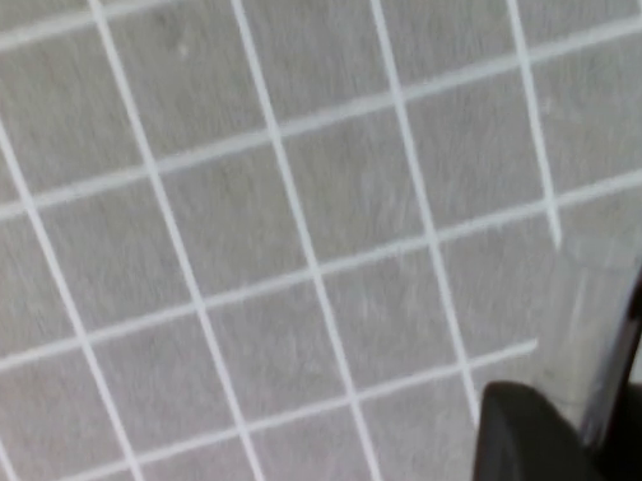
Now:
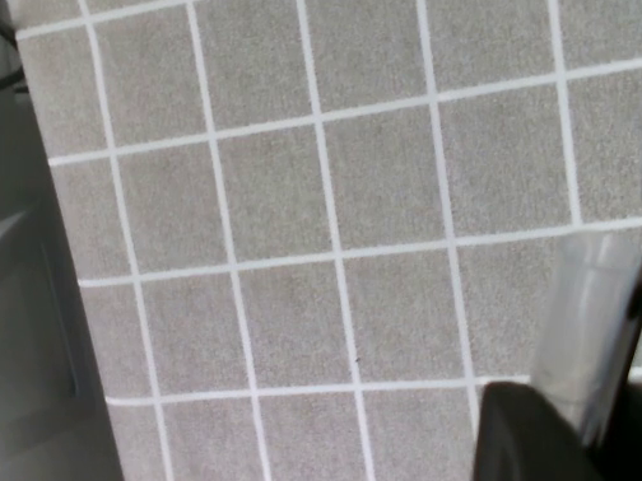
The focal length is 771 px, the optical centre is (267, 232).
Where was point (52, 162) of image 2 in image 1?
out of view
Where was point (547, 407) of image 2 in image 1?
on the gripper
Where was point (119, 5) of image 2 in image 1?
out of view
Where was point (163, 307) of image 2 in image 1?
out of view
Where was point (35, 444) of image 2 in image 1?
out of view
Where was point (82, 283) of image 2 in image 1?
out of view
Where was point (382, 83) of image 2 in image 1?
out of view
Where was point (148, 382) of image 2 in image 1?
out of view
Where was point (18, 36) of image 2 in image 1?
out of view
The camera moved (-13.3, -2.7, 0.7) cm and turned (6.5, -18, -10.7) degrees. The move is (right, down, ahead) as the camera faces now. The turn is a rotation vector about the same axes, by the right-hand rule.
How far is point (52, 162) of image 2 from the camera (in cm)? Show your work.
In image 1: out of view, so can't triangulate
Depth by eye ≈ 28.0 cm
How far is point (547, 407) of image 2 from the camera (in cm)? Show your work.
In image 1: it moves with the camera, so can't triangulate
Depth by eye ≈ 10.4 cm
